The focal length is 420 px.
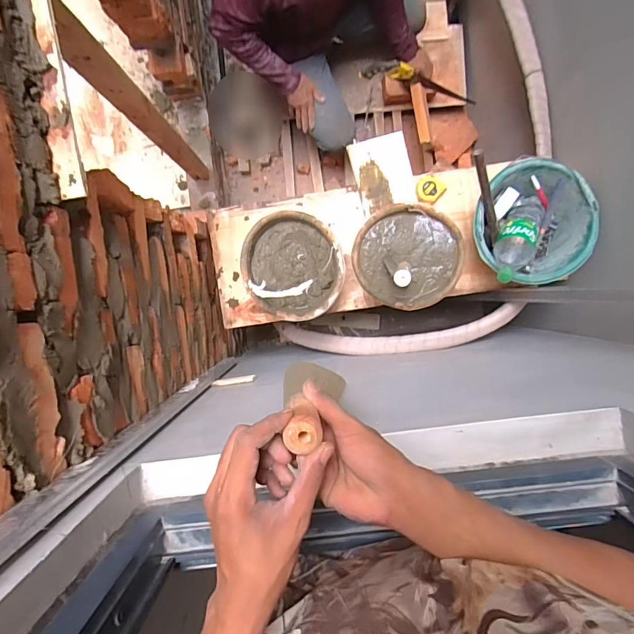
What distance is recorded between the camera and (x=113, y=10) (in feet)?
3.128

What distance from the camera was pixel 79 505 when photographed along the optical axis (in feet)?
1.491

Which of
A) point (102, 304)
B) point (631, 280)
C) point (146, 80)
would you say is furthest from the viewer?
point (146, 80)

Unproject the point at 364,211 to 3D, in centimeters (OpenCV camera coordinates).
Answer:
(13.2, -29.1, 114.9)

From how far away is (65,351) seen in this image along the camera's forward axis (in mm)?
541

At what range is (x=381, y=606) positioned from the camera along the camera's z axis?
29.3cm

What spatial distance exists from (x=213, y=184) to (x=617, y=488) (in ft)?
4.554

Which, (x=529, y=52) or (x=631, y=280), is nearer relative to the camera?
(x=631, y=280)

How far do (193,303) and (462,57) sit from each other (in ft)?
4.546

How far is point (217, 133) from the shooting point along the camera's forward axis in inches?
64.20

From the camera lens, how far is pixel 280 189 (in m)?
1.721

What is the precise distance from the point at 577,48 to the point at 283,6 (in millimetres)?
717

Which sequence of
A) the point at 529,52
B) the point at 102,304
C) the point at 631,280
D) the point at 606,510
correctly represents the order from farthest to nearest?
the point at 529,52 > the point at 631,280 > the point at 102,304 > the point at 606,510

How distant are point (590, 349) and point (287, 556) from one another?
840 mm

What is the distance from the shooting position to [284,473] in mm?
349

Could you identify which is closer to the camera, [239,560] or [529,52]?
[239,560]

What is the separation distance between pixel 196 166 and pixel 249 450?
1205mm

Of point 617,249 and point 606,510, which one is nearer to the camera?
point 606,510

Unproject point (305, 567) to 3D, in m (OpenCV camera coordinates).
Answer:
(-0.015, 0.320, 0.532)

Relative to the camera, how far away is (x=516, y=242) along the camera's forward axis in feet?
3.194

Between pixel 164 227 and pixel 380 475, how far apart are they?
798 millimetres

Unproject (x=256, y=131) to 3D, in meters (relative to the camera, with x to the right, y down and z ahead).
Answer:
(-0.236, -0.728, 1.645)

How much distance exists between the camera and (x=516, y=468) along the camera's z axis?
0.534 metres
